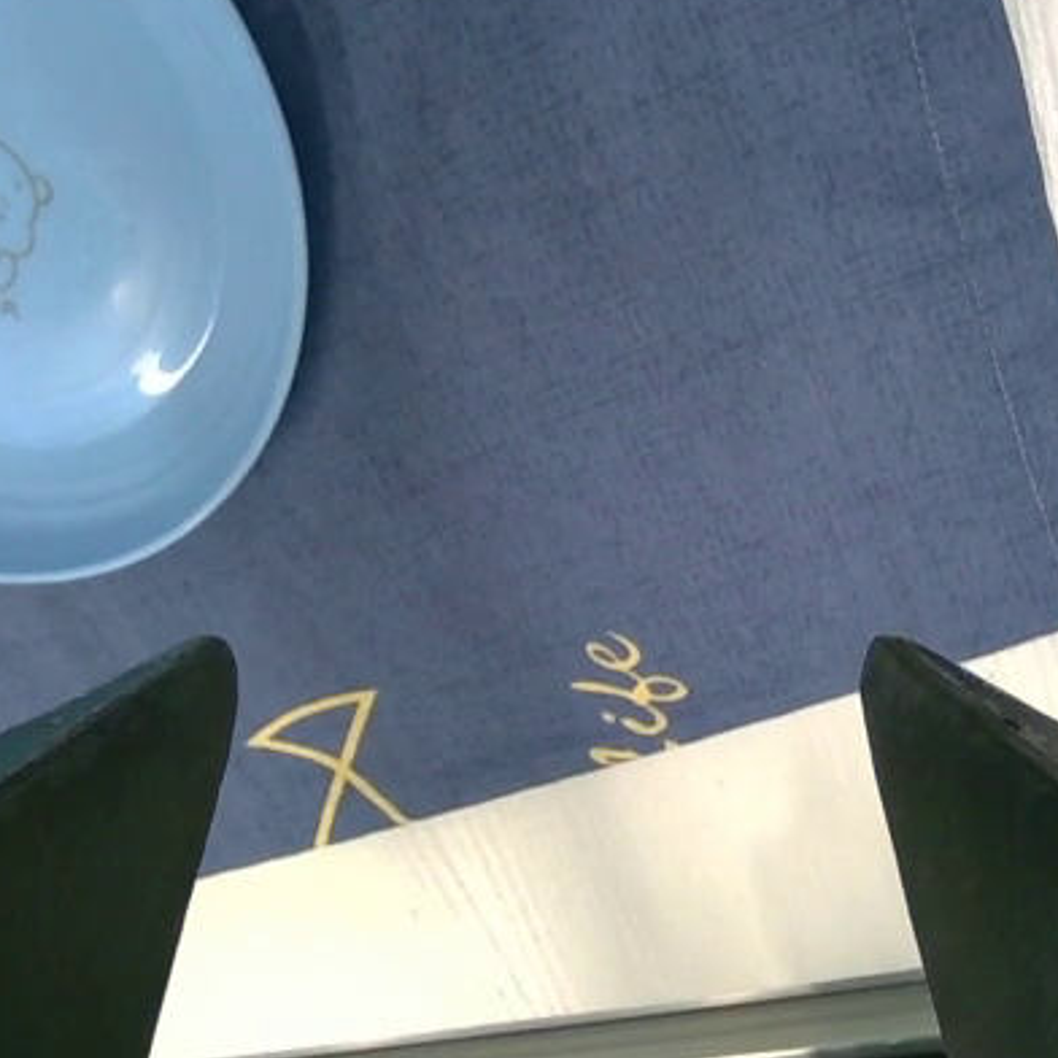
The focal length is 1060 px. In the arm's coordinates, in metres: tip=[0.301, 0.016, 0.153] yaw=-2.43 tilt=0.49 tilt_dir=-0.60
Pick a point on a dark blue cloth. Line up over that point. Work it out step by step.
Dark blue cloth: at (694, 390)
Going straight down, the gripper lands at: (624, 384)
Error right in the picture ≈ 0.018 m
Error up in the picture ≈ -0.001 m
Picture right, in the arm's axes = (cos(yaw), sin(yaw)) = (cos(-2.43), sin(-2.43)) = (-0.757, -0.653)
Picture up, in the arm's axes = (-sin(yaw), cos(yaw)) = (0.653, -0.757)
Move = error right × picture right + error up × picture up = 0.018 × (-0.757, -0.653) + (-0.001) × (0.653, -0.757) = (-0.014, -0.011) m
New position = tip + move = (0.301, 0.016) + (-0.014, -0.011) = (0.287, 0.005) m
Distance to move = √((-0.014)² + (-0.011)²) = 0.018 m
Lined up to begin with (within 0.02 m)? 0.018 < 0.02, so yes
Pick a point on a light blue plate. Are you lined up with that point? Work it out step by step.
Light blue plate: at (12, 257)
Going straight down, the gripper lands at: (624, 384)
Error right in the picture ≈ -0.162 m
Error up in the picture ≈ 0.028 m
Picture right, in the arm's axes = (cos(yaw), sin(yaw)) = (cos(-2.43), sin(-2.43)) = (-0.757, -0.653)
Picture up, in the arm's axes = (-sin(yaw), cos(yaw)) = (0.653, -0.757)
Move = error right × picture right + error up × picture up = -0.162 × (-0.757, -0.653) + 0.028 × (0.653, -0.757) = (0.141, 0.085) m
New position = tip + move = (0.301, 0.016) + (0.141, 0.085) = (0.442, 0.101) m
Distance to move = √(0.141² + 0.085²) = 0.165 m
Lined up (within 0.02 m)? 0.165 ≥ 0.02, so no
